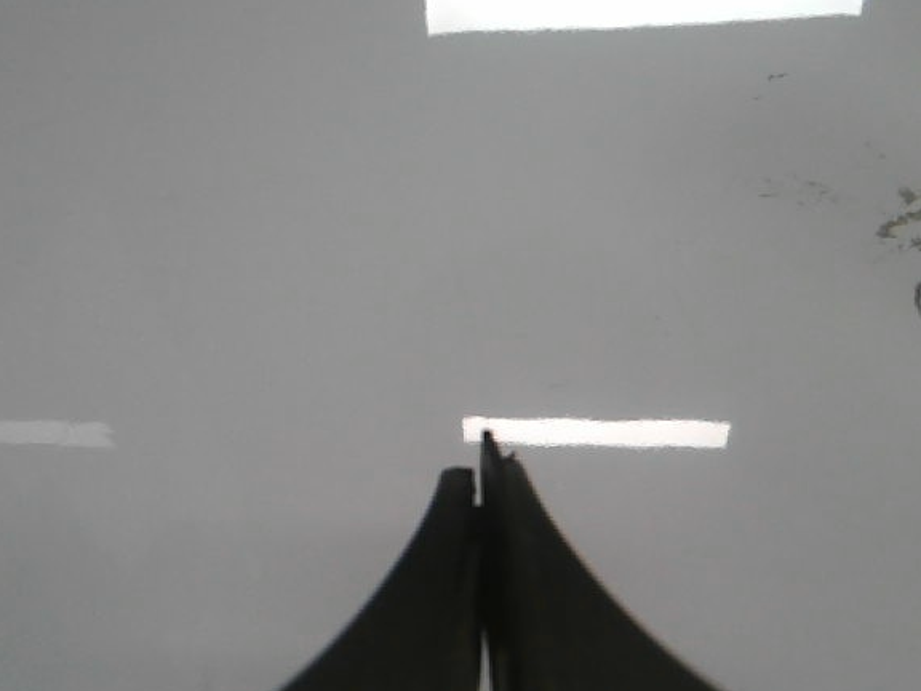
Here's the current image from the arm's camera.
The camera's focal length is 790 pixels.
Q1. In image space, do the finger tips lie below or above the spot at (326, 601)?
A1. above

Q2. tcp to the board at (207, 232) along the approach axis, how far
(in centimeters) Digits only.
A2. 26.1

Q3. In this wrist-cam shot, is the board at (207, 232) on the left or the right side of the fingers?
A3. left

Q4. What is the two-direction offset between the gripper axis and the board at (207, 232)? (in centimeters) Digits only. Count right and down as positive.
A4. -12.9, 2.5

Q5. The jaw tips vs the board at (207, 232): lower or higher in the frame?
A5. lower

